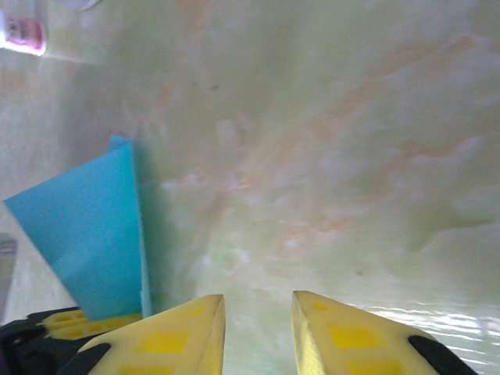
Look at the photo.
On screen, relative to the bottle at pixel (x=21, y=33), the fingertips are lower.
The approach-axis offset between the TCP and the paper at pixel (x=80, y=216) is 9.6 centimeters.
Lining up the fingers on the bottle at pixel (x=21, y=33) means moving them 19.7 centimeters left and 8.4 centimeters up.
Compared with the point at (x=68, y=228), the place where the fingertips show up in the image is lower.
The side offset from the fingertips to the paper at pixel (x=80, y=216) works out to 11.0 centimeters left.
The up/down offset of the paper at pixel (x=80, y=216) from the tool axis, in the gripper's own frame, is 2.4 centimeters down.
